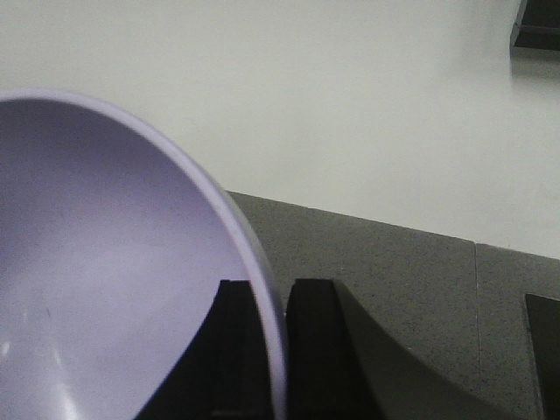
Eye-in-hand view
(1) is the spot at pixel <179, 332> more distant from the lens than the spot at pixel <482, 19>
Solution: No.
(2) Which is farther from the spot the photo was taken from, the spot at pixel <527, 33> or the spot at pixel <529, 106>?
Solution: The spot at pixel <529, 106>.
(3) please estimate depth for the spot at pixel <119, 30>
Roughly is fine.
Solution: 29 in or so.
(4) From the viewpoint of this shot, is the spot at pixel <492, 399> under 8.7 in away?
Solution: No.
(5) Please tell me the depth of the spot at pixel <277, 320> as seen from the camera. Roughly is fine.
Solution: About 3 in from the camera.
